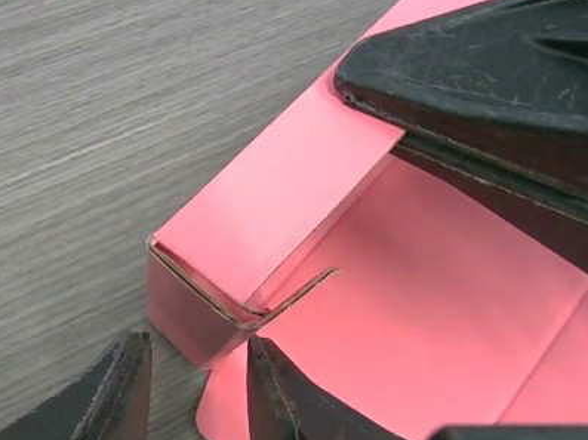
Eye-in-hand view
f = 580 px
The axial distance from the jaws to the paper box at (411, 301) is 38 millimetres.
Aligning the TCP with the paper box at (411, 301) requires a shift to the right.
